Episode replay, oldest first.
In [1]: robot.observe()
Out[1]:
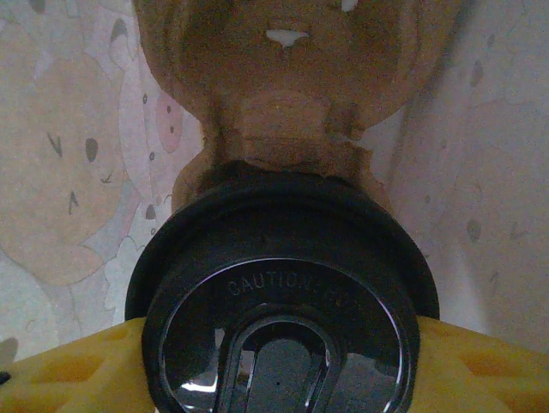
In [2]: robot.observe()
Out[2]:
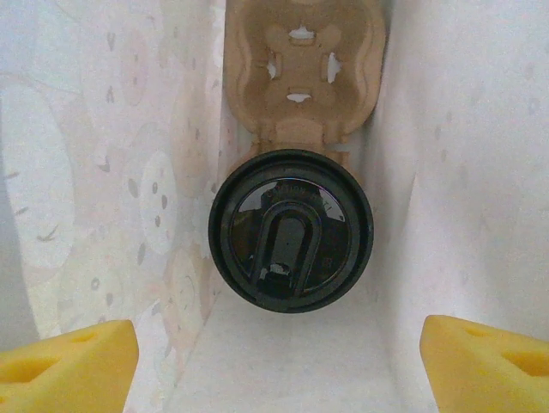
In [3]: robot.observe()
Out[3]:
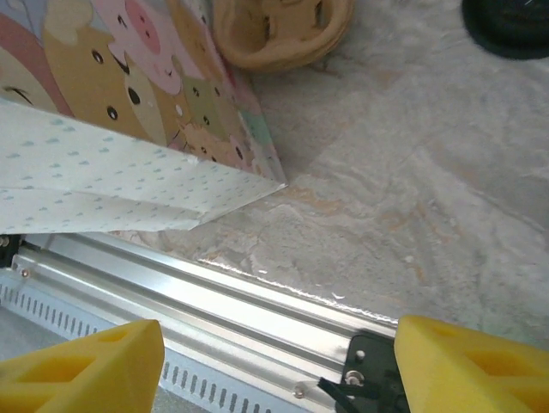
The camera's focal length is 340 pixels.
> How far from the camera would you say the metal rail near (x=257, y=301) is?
0.297 meters
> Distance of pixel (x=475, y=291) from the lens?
0.239 meters
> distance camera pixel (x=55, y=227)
0.180 meters
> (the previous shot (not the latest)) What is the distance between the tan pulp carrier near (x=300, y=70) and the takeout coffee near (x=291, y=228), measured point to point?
0.159 meters
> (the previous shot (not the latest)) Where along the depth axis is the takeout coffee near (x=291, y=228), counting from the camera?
0.165 meters
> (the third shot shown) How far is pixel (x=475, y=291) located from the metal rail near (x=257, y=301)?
0.172 meters
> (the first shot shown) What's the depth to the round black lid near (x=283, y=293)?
0.073 meters
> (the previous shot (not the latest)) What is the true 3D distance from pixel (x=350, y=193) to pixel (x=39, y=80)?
0.131 meters
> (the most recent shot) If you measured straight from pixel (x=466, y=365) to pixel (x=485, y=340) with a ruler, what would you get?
0.013 meters
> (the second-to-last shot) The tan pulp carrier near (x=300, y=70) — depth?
0.269 meters
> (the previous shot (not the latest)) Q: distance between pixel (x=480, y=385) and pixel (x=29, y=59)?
0.122 meters
